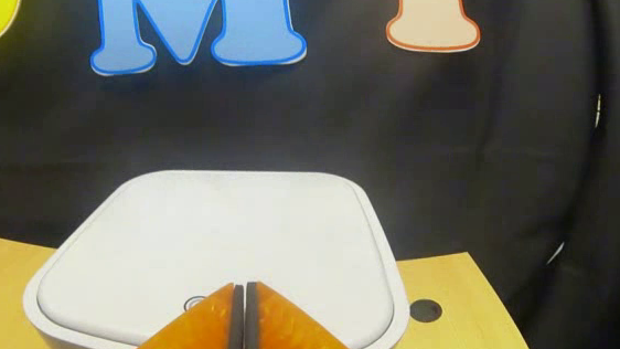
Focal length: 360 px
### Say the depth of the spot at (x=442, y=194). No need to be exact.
roughly 60 cm

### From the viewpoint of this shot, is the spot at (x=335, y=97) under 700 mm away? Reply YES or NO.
YES

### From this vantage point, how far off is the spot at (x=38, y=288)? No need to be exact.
roughly 14 cm

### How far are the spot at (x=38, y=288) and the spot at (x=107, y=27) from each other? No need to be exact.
roughly 44 cm

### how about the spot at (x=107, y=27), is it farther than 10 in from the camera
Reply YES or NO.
YES

